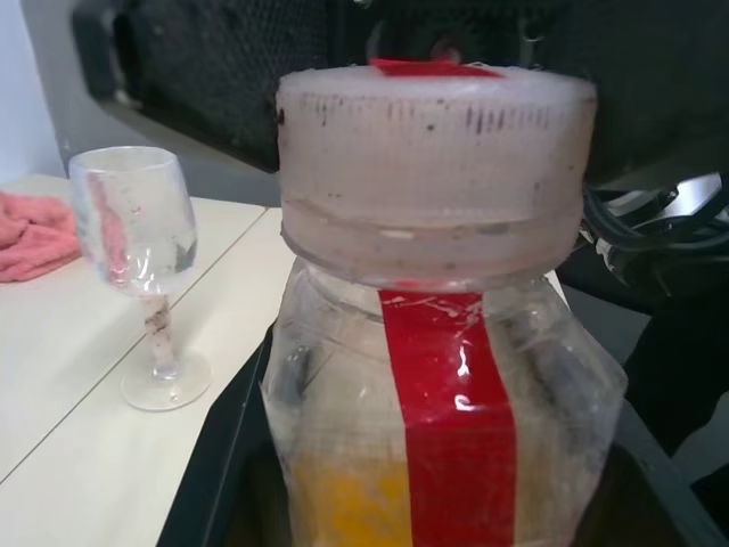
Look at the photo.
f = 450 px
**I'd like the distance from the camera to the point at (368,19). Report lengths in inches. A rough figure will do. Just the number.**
3

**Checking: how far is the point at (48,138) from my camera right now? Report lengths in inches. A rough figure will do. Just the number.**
29

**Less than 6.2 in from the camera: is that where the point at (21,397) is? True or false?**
False.

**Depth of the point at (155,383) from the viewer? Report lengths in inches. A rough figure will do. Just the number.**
13

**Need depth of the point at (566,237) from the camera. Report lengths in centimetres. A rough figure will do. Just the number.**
6

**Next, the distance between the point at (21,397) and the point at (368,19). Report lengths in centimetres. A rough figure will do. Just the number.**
37

